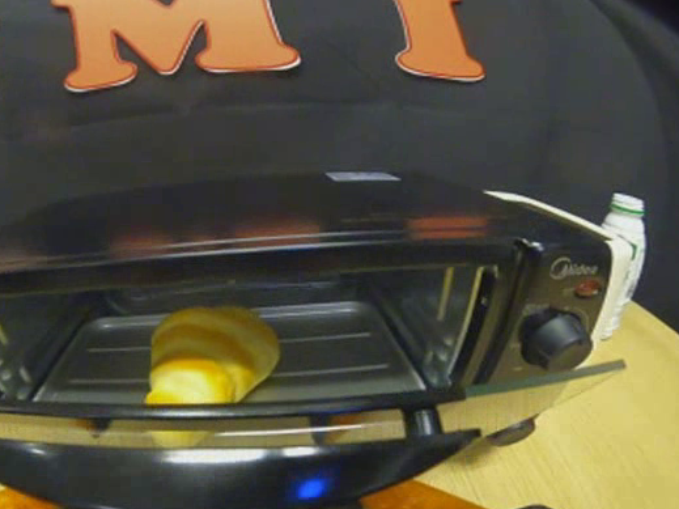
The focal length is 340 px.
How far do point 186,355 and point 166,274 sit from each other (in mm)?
75

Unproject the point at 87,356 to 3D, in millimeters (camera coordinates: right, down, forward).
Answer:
(-210, 85, 207)

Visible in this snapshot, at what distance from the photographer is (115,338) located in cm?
23.8

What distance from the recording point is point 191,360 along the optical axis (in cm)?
17.3

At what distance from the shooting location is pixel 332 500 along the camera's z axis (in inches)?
3.20

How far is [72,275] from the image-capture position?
107mm

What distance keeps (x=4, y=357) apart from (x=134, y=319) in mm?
140

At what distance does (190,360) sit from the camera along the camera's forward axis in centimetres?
17.3

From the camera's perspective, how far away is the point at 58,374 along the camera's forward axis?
0.581ft

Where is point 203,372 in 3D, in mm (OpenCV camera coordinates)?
(-78, 69, 170)

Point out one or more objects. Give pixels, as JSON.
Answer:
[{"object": "black boxy toaster oven", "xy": [261, 285]}, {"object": "metal wire rack", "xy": [331, 351]}, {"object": "white plastic bottle", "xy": [623, 259]}, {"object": "round black knob", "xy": [555, 339]}]

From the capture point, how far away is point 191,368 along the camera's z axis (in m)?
0.169

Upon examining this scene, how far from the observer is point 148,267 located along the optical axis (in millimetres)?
121

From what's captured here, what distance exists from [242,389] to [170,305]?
0.500 ft
